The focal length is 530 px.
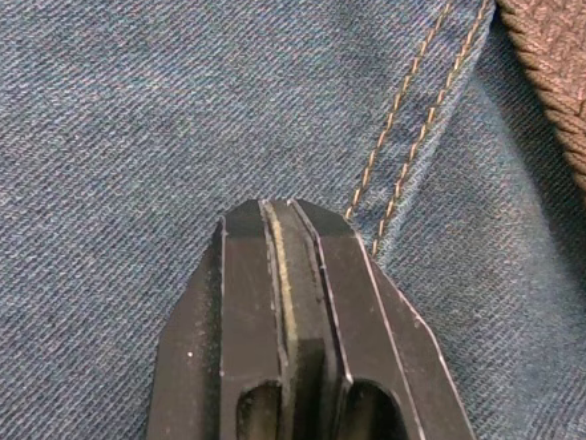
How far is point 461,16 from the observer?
0.11 meters

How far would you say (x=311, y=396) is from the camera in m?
0.06

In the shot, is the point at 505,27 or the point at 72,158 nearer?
the point at 72,158

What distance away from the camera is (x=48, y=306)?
8.3 centimetres

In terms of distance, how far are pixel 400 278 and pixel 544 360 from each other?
0.03m

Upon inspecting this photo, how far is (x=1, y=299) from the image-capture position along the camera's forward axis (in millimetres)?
80

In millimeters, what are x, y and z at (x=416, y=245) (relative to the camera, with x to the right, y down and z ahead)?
(23, 5, 103)

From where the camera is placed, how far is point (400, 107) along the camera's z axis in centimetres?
10.6

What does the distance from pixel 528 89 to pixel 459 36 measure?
2.0 centimetres

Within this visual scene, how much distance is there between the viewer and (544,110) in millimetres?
114

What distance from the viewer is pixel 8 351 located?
0.259 ft

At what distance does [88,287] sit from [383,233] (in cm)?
5.4

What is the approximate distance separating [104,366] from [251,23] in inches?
2.79

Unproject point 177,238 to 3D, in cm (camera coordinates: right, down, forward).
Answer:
(-2.1, 0.3, 9.4)

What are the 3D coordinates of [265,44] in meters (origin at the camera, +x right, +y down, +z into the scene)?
(-0.006, -0.036, 0.105)

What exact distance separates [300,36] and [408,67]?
2.3 cm

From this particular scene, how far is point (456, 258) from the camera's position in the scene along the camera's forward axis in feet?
0.34

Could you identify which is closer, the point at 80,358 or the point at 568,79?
the point at 80,358

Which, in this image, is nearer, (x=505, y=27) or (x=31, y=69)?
(x=31, y=69)

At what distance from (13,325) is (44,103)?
0.125ft

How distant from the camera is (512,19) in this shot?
0.11 meters
